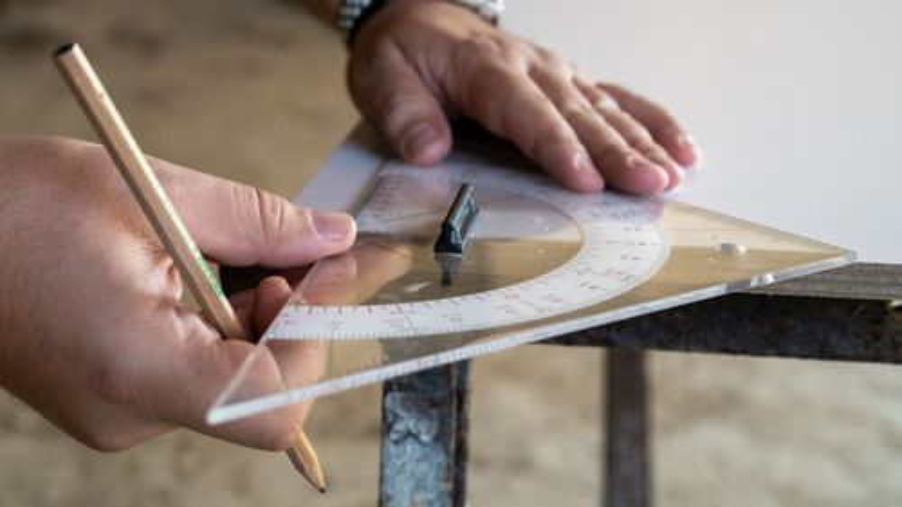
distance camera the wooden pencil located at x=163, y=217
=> 626 millimeters.
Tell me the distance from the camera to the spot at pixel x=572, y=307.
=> 671 millimeters.
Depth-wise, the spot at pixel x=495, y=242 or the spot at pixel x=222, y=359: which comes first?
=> The spot at pixel x=222, y=359.
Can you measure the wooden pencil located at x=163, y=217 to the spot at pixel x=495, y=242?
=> 173 millimeters.
